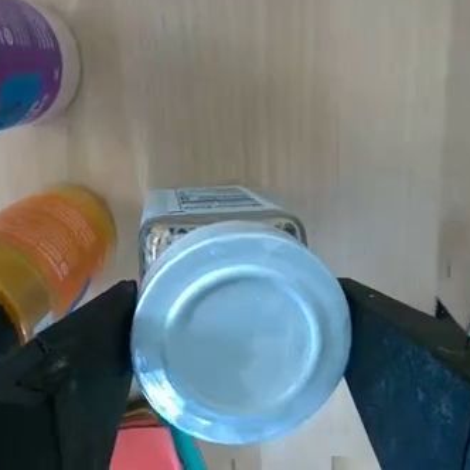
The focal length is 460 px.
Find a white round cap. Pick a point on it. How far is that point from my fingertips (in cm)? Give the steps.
Where the fingertips would meet: pixel (239, 299), depth ≈ 11.0 cm
White round cap: pixel (242, 322), depth ≈ 8.8 cm
Ahead = object depth - fingertip depth = 8.8 - 11.0 = -2.2 cm
Right of the fingertips ≈ -0.1 cm
Down from the fingertips ≈ 0.1 cm
Straight-line distance = √(ahead² + right² + down²) = √((-2.2)² + (-0.1)² + 0.1²) = 2.2 cm
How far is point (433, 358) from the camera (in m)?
0.068
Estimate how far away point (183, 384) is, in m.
0.088
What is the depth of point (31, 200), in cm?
17.8
